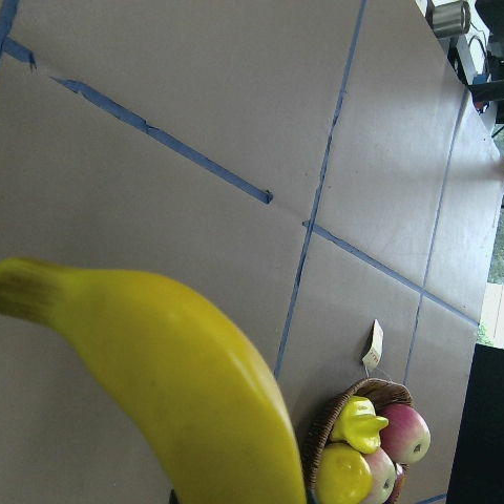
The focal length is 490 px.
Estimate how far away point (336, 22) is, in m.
0.59
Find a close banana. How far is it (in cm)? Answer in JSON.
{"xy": [183, 372], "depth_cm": 13.7}
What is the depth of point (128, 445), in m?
0.42
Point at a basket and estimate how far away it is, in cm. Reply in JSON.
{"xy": [383, 393], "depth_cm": 72.4}
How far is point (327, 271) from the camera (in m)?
0.63
